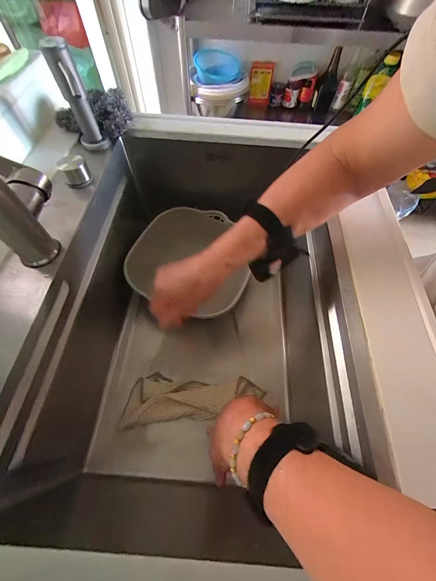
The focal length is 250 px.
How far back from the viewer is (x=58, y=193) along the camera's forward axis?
38.1cm

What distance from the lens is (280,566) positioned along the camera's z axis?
0.189m

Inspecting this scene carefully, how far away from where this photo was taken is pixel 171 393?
0.424 metres

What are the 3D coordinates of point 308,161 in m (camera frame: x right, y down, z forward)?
(0.105, -0.151, 0.287)

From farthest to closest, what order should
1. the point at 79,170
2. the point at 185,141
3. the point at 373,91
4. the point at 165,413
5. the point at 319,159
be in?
the point at 373,91 > the point at 185,141 > the point at 165,413 > the point at 79,170 > the point at 319,159

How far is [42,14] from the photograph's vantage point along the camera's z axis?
0.978 metres

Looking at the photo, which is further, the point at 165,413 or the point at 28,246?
the point at 165,413

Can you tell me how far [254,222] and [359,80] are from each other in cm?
149.2

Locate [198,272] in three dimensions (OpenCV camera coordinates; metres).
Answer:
(-0.023, -0.022, 0.298)

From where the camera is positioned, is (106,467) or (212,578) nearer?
(212,578)

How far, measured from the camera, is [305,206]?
295mm

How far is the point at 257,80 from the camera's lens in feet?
3.938

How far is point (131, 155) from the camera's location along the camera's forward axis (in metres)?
0.483

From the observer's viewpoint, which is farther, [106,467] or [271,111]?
[271,111]

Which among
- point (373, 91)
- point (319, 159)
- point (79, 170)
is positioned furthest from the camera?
point (373, 91)

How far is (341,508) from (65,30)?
1.641m

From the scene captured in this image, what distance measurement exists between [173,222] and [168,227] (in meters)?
0.018

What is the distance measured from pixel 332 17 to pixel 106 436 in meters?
1.445

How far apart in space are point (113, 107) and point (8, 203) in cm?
29.3

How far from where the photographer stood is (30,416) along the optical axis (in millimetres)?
289

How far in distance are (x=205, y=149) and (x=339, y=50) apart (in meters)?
1.118

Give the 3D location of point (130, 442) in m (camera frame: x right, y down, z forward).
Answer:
(-0.143, 0.251, 0.404)

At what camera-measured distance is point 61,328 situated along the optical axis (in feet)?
1.106
